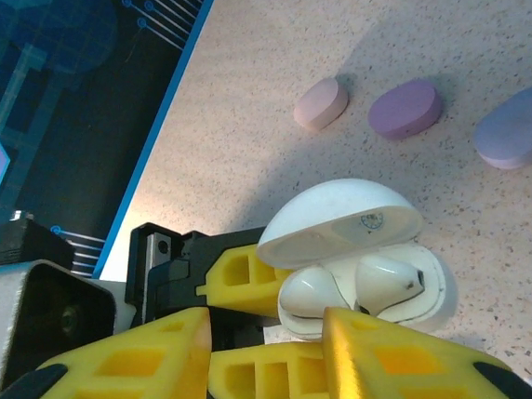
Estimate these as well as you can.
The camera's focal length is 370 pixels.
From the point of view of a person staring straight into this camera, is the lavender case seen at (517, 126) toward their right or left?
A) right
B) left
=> B
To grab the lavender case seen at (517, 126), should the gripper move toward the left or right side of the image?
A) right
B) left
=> A
